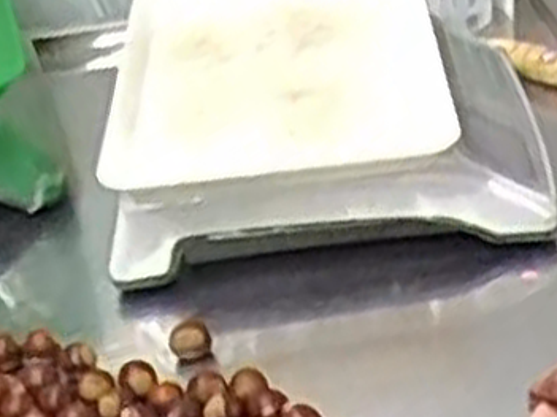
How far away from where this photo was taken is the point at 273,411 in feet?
2.12

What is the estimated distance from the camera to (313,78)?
0.81m

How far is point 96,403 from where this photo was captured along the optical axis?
2.214ft

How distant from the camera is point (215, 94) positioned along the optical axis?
2.580 feet

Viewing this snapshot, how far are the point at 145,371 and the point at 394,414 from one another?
0.29 metres

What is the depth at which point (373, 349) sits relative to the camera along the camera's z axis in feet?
2.83

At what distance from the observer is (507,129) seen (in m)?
0.81

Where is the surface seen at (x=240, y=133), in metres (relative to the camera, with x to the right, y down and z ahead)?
(-0.023, -0.046, 0.763)

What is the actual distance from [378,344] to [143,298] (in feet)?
0.60

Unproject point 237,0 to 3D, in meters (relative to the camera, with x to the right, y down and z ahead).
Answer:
(-0.030, -0.154, 0.930)

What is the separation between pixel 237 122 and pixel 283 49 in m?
0.10

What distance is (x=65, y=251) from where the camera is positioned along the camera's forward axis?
86.6 cm

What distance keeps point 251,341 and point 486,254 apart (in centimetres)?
16.1

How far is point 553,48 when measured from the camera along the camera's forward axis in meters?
0.91

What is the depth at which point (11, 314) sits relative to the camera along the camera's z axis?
883 mm

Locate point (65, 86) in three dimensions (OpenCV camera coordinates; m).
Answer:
(-0.172, -0.099, 1.020)
